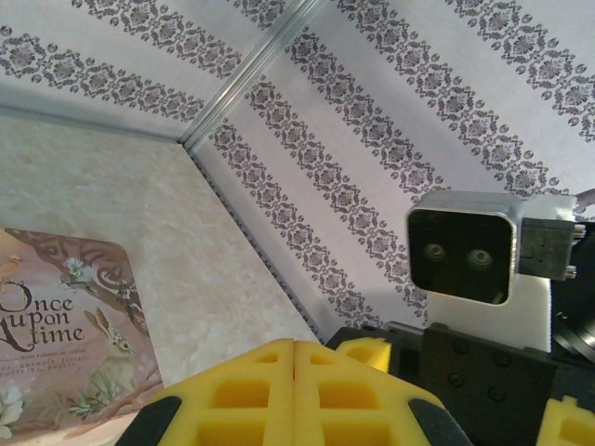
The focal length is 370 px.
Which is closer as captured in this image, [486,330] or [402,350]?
[486,330]

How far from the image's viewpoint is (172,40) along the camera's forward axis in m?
0.65

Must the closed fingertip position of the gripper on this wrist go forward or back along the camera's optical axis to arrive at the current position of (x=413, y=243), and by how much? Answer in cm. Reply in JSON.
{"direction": "forward", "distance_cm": 6.6}

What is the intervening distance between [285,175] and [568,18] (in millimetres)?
558

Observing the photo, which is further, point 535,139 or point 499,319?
point 535,139

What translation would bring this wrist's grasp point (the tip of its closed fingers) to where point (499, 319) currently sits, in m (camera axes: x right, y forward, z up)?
(0.087, 0.059, -0.005)

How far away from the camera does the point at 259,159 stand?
0.84m

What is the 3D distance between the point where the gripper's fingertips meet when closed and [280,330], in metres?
0.59

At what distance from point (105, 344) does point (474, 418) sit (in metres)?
0.29

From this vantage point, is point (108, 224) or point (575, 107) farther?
point (575, 107)

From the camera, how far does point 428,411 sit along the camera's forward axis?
60 millimetres

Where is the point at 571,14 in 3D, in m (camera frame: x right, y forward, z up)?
(0.449, 0.582, 0.340)

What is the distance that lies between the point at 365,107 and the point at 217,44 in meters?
0.32

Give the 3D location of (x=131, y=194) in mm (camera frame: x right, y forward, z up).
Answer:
(-264, 601, 52)

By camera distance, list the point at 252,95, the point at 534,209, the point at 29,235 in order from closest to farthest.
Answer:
the point at 534,209 → the point at 29,235 → the point at 252,95

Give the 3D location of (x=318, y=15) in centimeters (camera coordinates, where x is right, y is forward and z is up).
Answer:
(5.6, 75.1, 43.6)

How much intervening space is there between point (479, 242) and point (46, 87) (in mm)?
664

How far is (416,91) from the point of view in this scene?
2.246 feet

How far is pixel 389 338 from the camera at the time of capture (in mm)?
172

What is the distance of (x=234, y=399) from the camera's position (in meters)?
0.07

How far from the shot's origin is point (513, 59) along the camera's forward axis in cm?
61.7

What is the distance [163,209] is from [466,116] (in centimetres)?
56.5

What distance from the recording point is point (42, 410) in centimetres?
25.0

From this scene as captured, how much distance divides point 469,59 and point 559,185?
0.27 meters

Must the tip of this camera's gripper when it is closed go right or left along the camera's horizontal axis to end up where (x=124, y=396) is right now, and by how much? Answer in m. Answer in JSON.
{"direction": "left", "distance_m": 0.137}

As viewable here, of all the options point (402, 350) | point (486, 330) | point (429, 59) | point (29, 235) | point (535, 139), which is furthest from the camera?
point (429, 59)

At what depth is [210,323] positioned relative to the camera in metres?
0.55
